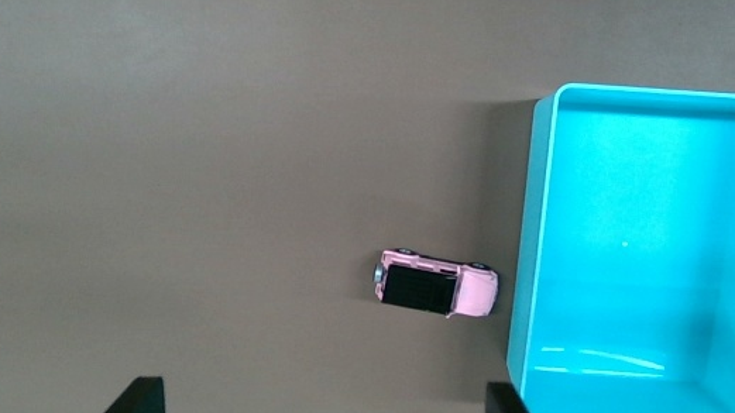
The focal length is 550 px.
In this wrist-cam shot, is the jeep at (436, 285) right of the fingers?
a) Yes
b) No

a)

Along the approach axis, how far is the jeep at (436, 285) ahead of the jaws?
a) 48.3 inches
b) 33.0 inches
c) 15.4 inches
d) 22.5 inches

c)

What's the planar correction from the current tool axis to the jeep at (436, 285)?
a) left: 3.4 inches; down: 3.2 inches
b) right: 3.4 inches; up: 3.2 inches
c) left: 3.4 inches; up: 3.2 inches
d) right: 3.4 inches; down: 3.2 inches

d)

